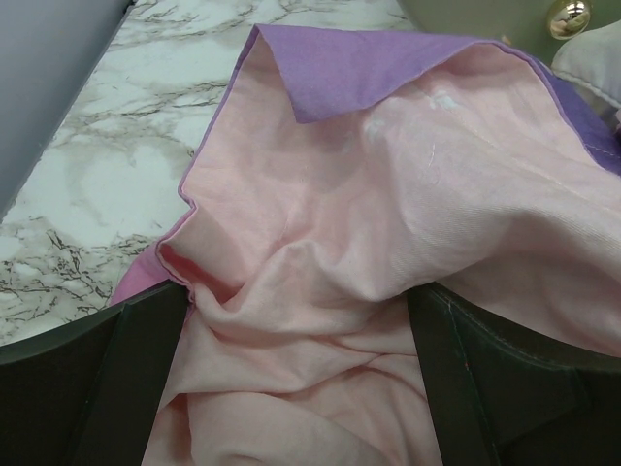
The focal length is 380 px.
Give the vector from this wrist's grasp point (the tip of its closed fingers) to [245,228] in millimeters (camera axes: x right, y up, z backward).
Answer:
(-18, 22, 7)

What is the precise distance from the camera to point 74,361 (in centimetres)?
7.9

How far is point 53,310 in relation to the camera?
0.21m

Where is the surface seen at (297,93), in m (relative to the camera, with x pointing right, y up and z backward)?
(-0.006, 0.055, -0.144)

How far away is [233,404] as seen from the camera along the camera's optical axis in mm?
128

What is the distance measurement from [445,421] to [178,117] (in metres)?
0.27

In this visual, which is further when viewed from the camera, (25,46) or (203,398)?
(25,46)

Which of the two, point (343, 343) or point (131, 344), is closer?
point (131, 344)

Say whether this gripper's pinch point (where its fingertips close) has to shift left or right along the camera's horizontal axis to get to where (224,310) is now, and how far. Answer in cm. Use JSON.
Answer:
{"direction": "left", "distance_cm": 2.3}

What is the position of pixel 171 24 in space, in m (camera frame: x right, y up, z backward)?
(-0.134, 0.200, -0.353)

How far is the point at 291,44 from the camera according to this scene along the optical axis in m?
0.15

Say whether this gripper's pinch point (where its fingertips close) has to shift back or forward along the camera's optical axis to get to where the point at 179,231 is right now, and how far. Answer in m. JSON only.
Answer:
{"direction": "back", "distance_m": 0.027}

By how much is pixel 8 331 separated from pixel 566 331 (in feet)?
0.87

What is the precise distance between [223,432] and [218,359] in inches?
0.92

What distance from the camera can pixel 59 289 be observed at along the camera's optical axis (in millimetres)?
220

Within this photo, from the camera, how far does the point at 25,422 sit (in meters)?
0.07

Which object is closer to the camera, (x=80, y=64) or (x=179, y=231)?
(x=179, y=231)

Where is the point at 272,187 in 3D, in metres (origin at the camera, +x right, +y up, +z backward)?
(-0.017, 0.020, -0.152)

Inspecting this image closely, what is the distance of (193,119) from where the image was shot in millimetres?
283

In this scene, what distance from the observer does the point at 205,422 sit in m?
0.13

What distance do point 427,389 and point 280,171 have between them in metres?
0.10

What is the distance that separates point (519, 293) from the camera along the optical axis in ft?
0.39

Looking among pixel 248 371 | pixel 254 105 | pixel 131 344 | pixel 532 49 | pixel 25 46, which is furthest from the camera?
pixel 25 46

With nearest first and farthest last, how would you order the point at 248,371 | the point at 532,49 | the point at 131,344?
the point at 131,344 < the point at 248,371 < the point at 532,49

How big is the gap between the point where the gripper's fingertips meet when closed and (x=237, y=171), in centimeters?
5.2

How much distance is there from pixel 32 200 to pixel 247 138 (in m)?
0.19

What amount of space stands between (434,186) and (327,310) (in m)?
0.05
